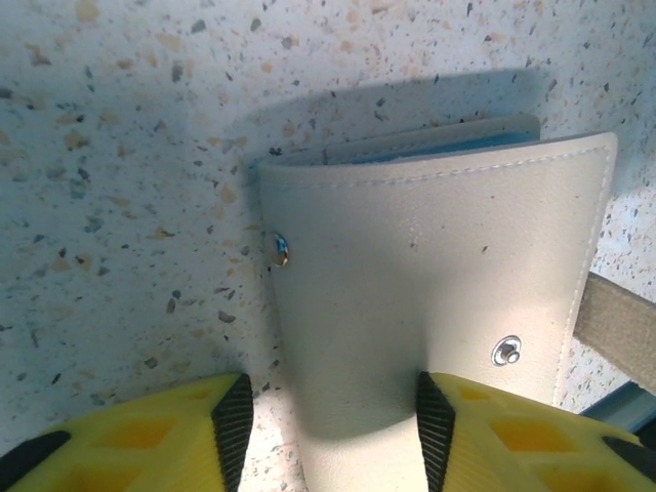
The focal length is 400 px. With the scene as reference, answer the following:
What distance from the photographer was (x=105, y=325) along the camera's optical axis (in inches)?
2.90

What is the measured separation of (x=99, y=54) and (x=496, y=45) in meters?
0.09

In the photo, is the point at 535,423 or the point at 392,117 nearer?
the point at 535,423

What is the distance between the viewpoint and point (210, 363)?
8.6cm

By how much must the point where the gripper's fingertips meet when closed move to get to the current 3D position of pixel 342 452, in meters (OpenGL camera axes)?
(0.002, -0.016, -0.004)

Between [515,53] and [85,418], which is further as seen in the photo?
[515,53]

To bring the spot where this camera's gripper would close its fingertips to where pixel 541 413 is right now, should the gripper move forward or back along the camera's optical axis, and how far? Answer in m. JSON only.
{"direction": "back", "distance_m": 0.024}

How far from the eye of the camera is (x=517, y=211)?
0.08 m

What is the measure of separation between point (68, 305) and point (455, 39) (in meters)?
0.10

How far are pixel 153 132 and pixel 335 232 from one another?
0.118 feet

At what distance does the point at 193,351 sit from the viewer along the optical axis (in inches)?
3.29

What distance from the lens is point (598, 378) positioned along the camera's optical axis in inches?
7.20

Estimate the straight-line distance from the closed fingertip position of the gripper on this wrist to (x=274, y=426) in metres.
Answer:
0.02

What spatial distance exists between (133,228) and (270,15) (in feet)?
0.15

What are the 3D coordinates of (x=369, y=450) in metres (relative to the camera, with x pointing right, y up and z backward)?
(0.010, -0.051, -0.099)

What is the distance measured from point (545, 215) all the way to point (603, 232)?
0.08m

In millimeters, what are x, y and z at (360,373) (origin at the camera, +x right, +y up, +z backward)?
(7, -28, -87)

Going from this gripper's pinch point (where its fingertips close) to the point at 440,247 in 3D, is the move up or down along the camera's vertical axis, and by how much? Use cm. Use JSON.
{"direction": "up", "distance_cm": 3.4}

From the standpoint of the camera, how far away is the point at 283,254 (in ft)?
0.26

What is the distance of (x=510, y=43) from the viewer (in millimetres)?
99

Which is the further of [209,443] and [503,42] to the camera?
[503,42]

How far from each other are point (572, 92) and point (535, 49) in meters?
0.02

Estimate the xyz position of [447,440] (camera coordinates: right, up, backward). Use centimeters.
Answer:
(2.1, -3.5, -7.1)

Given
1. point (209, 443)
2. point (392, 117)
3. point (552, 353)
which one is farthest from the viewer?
point (552, 353)

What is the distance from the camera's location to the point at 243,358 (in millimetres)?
90

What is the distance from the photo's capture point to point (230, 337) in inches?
3.42

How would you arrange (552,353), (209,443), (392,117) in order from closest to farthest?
(209,443), (392,117), (552,353)
